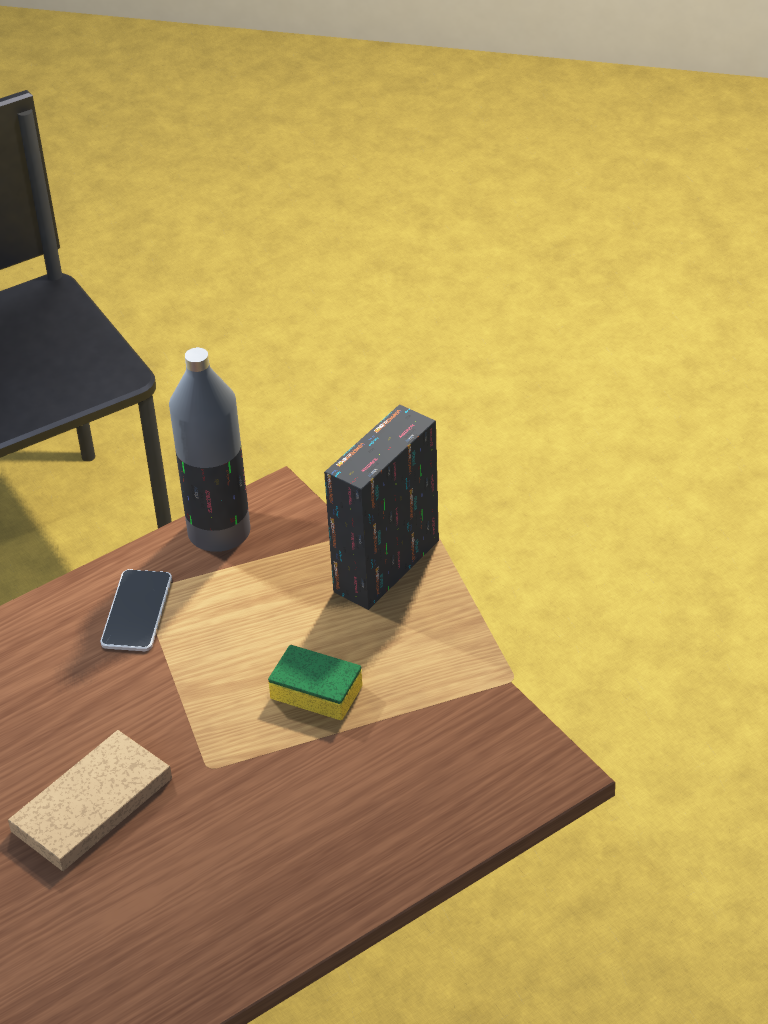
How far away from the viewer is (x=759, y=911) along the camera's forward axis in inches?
125.26

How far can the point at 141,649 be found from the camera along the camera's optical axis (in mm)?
2580

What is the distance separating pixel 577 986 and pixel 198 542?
97.3 centimetres

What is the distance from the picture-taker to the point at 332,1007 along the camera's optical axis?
308.0 cm

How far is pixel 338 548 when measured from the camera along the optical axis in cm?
258.1

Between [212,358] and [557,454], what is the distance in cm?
80.3

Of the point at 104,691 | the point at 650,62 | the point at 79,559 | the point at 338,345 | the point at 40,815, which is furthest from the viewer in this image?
the point at 650,62

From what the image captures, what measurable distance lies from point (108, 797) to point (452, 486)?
1687mm

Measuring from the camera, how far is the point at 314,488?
155.88 inches

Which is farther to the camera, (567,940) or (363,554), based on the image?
(567,940)

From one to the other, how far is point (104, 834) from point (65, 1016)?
0.249 metres

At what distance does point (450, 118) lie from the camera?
494.5 cm

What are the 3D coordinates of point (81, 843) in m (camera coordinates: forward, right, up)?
(2.333, -0.358, -0.392)

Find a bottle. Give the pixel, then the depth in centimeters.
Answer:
(209,457), 259.8 centimeters

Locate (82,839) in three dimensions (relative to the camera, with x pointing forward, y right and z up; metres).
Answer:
(2.332, -0.357, -0.388)

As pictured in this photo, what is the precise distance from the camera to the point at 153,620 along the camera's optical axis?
2.613 m

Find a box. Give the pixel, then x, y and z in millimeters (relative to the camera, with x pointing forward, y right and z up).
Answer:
(90, 800), at (2375, -354, -348)

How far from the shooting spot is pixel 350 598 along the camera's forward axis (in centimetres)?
263.3

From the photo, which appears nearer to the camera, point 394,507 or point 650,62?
point 394,507
